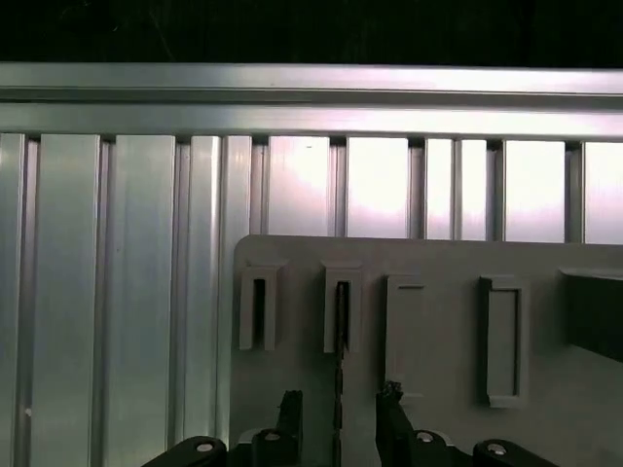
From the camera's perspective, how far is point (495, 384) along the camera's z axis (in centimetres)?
17.7

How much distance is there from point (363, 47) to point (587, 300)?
96.1 cm

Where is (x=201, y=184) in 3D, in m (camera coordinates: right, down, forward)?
(-0.055, -0.028, 0.196)

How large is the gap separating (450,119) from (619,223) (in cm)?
10.1

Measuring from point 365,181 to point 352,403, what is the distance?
109 mm

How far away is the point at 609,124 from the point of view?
0.194 m

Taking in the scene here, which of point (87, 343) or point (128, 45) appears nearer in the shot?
point (87, 343)

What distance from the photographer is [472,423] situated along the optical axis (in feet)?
0.610

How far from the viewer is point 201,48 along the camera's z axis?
3.224 feet

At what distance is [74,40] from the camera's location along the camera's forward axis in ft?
3.224

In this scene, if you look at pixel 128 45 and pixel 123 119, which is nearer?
pixel 123 119

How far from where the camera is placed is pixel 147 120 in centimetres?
19.7

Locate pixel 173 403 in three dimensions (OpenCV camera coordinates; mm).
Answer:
(-69, 84, 194)

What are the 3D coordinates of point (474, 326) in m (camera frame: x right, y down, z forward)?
(0.080, 0.043, 0.186)

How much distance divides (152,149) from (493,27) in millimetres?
1080

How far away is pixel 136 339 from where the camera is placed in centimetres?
19.4

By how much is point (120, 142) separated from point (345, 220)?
12.2cm

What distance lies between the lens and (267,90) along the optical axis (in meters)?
0.195

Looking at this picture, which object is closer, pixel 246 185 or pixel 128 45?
pixel 246 185

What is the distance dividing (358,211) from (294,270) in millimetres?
44

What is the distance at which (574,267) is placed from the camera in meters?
0.187
